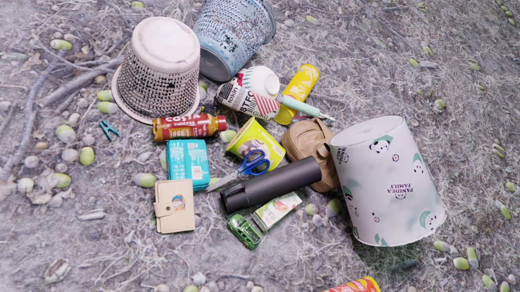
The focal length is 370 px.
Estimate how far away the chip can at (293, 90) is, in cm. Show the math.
Opposite edges: (313, 65), (277, 122)
Actual size across the line of sight ≈ 19.9 cm
Size in pixels = √((313 − 277)² + (122 − 65)²) = 67 px
Depth = focal length × actual size / size in pixels = 370 × 19.9 / 67 = 109.9 cm
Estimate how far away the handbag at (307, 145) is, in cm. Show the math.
Opposite edges: (293, 123), (339, 185)
Actual size across the line of sight ≈ 20.9 cm
Size in pixels = √((339 − 293)² + (185 − 123)²) = 77 px
Depth = focal length × actual size / size in pixels = 370 × 20.9 / 77 = 100.4 cm
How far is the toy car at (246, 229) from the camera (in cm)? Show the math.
Opposite edges: (230, 217), (257, 245)
Actual size across the line of sight ≈ 9.2 cm
Size in pixels = √((257 − 230)² + (245 − 217)²) = 39 px
Depth = focal length × actual size / size in pixels = 370 × 9.2 / 39 = 87.3 cm
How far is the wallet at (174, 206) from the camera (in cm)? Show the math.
Opposite edges: (174, 179), (174, 232)
Actual size across the line of sight ≈ 11.7 cm
Size in pixels = 232 − 179 = 53 px
Depth = focal length × actual size / size in pixels = 370 × 11.7 / 53 = 81.7 cm
